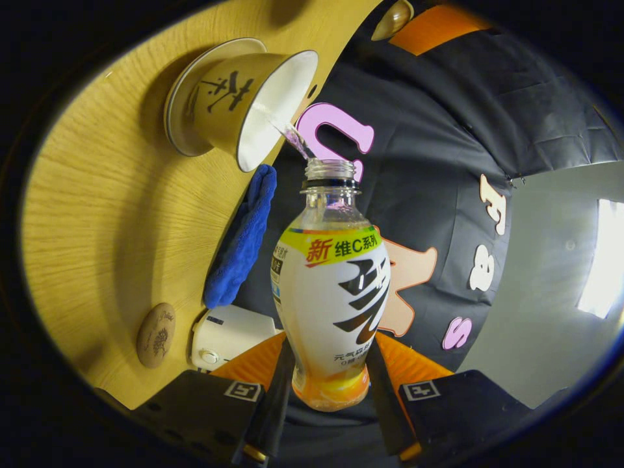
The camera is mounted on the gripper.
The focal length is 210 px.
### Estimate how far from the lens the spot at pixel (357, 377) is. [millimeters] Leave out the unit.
100

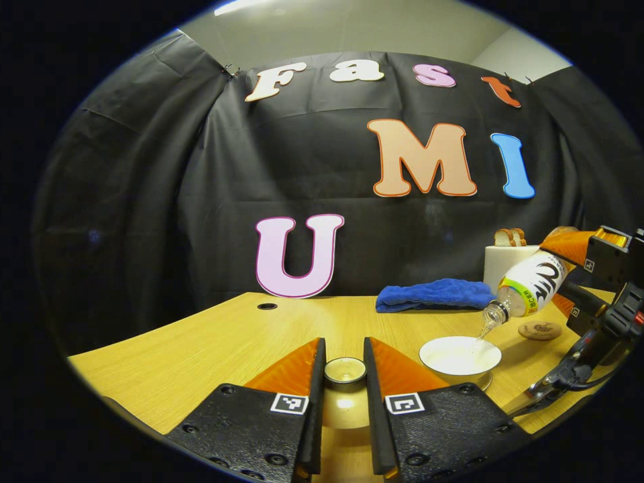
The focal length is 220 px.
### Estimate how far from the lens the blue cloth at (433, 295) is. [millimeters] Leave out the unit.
421

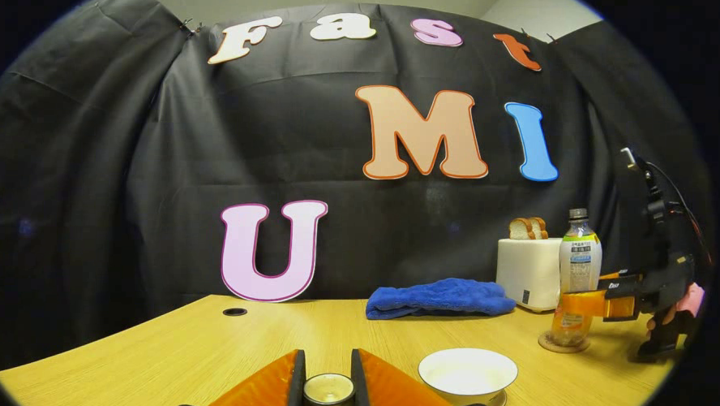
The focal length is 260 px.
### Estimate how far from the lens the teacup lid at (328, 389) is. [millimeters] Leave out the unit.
91

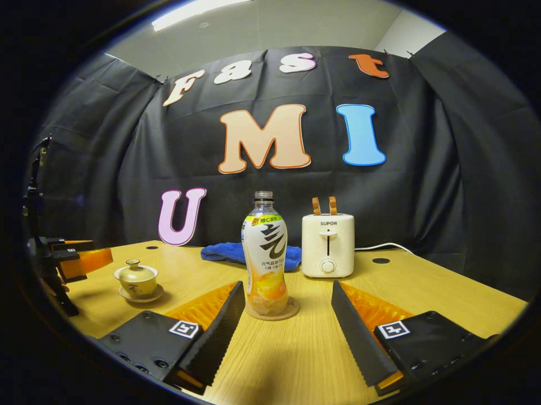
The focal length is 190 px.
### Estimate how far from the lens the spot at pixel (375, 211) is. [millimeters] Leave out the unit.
566

